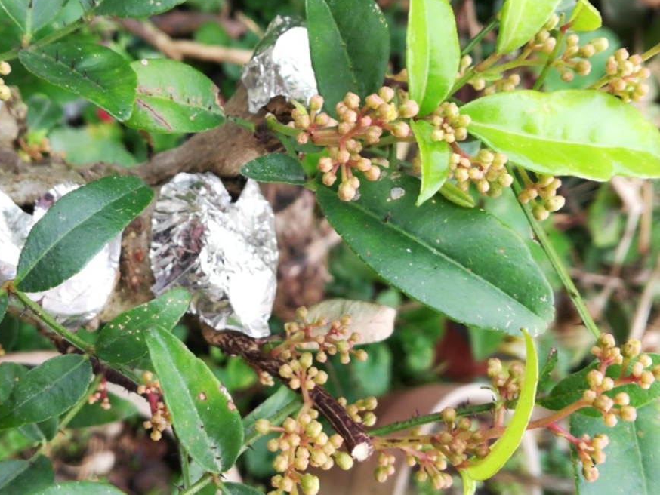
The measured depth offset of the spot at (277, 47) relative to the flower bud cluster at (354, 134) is 1.4 inches.
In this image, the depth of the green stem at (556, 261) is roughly 8.6 inches.
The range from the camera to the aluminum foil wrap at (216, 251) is 9.6 inches.
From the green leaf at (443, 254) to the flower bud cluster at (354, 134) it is 1.3 inches.
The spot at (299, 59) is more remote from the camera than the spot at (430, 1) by 1.6 inches.
